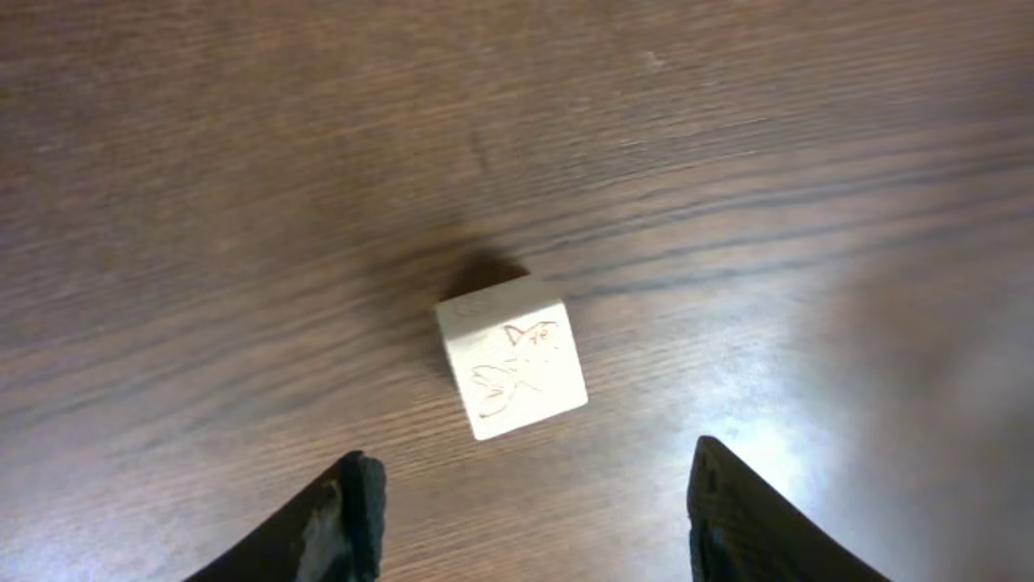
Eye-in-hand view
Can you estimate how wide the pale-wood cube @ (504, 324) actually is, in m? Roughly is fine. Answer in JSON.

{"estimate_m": 0.03}

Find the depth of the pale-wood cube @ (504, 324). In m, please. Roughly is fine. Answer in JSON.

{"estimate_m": 0.13}

